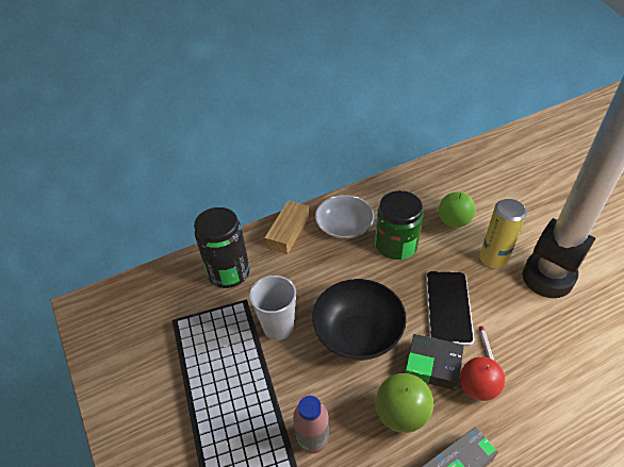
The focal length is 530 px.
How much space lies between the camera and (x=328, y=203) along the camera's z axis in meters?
1.071

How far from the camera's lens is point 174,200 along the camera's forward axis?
2290 millimetres

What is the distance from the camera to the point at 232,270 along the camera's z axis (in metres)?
0.926

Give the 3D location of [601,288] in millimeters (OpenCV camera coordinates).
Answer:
(516, 99, 928)

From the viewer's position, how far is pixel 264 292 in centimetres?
86.8

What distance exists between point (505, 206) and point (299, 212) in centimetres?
38.2

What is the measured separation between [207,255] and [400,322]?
13.37 inches

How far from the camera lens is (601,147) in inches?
28.17

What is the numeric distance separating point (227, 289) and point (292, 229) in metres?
0.167

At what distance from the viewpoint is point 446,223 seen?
1.025m

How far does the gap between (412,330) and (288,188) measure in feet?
4.902

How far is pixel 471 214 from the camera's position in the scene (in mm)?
1003

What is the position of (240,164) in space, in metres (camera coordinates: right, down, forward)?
(-0.321, -0.308, 2.434)

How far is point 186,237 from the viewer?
7.028 feet

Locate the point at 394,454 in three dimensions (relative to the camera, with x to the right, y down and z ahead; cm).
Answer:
(11.9, 31.9, 74.7)

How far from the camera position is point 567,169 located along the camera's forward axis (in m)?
1.144
